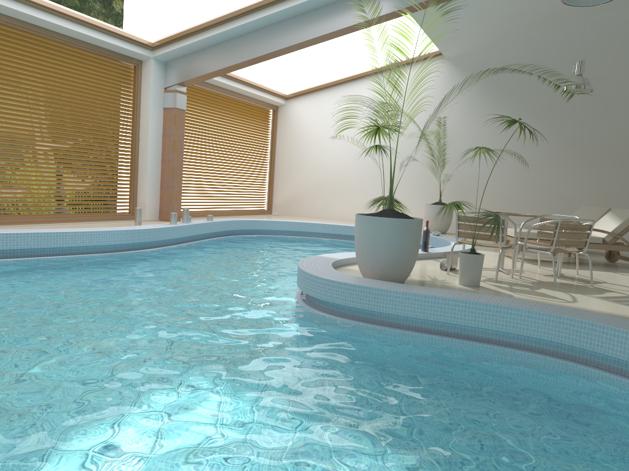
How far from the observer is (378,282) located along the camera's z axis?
4.83 m

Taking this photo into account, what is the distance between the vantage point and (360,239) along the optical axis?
5.20 m

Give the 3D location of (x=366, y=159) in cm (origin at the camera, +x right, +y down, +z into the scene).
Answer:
(134, -198, 1409)

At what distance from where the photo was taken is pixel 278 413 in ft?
8.99

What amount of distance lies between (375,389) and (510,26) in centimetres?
1059

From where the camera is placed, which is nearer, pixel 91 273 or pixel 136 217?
pixel 91 273

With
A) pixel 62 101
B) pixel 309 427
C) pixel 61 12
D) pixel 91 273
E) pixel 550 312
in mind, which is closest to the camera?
pixel 309 427

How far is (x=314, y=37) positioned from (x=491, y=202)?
242 inches

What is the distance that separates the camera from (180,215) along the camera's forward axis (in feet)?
38.4

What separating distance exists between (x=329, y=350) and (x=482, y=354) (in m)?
1.15

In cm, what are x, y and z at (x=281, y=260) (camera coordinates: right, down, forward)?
(-49, 38, 813)

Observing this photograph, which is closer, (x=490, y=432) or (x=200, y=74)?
(x=490, y=432)

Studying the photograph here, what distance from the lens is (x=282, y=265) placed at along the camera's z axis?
7.71 metres

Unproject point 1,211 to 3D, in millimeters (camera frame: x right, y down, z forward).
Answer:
(-4714, -365, 8204)

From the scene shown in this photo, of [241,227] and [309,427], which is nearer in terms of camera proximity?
[309,427]

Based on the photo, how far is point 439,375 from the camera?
11.4 ft

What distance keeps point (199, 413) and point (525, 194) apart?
1139 cm

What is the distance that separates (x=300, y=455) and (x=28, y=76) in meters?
8.23

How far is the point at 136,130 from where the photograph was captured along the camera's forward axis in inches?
404

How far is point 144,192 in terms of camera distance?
34.0 feet

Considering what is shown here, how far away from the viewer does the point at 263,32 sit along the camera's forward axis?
31.3 feet

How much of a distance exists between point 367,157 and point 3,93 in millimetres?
8469

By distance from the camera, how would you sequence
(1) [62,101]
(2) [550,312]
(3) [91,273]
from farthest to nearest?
(1) [62,101] → (3) [91,273] → (2) [550,312]
